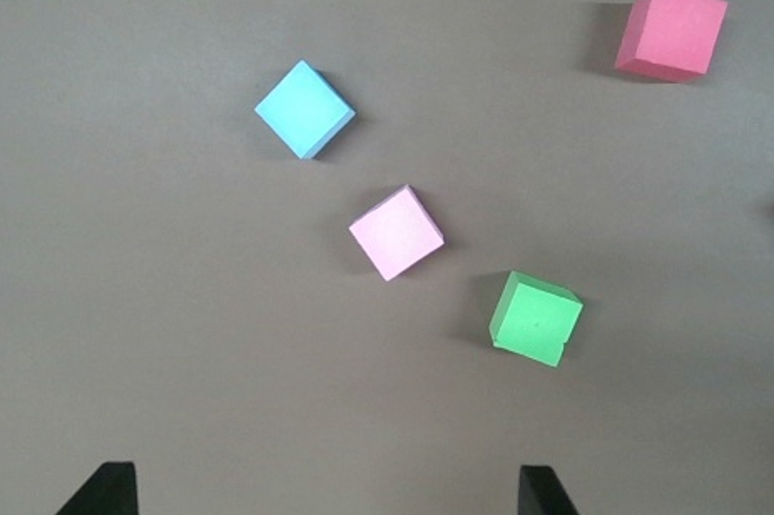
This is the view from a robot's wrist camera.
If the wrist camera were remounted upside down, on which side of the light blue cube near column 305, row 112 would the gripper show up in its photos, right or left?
left
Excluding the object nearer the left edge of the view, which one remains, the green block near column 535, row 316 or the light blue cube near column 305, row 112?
the green block
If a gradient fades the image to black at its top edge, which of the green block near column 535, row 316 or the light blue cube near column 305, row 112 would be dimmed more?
the light blue cube
